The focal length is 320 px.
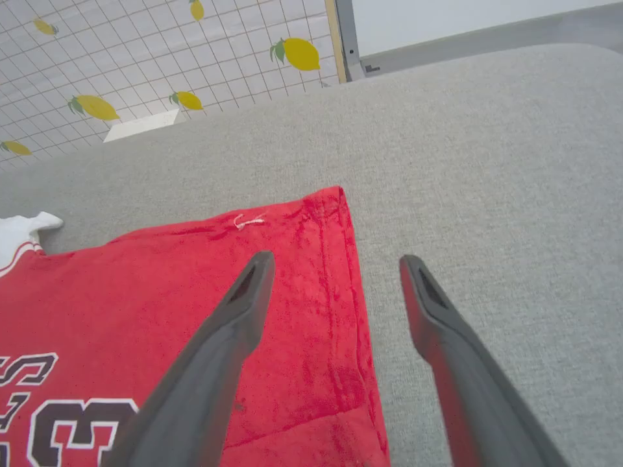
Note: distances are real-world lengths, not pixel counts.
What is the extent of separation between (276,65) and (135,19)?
0.33m

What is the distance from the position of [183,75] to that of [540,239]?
35.02 inches

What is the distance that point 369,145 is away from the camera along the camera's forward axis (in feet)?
0.95

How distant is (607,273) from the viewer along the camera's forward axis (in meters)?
0.18

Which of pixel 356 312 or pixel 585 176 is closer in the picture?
pixel 356 312

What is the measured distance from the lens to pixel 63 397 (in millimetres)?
215

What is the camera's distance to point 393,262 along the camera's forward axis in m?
0.21

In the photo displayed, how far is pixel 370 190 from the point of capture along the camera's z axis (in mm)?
254

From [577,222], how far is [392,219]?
12.3 cm

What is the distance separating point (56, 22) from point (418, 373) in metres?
1.00

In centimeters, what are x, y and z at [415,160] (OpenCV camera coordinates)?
(8.7, -6.1, 26.5)

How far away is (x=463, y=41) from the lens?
3.079 ft

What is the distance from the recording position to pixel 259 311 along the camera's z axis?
8.8 cm

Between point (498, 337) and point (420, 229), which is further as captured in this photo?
point (420, 229)

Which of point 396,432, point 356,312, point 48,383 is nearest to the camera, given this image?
point 396,432

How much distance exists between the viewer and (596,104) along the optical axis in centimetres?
26.9

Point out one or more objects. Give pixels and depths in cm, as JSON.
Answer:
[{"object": "lemon-patterned grid panel", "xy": [71, 71], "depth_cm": 80.5}, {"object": "grey padded table", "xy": [557, 194], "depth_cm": 22.0}]

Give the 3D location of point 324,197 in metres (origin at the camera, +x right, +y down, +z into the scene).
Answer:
(0.011, -0.029, 0.255)
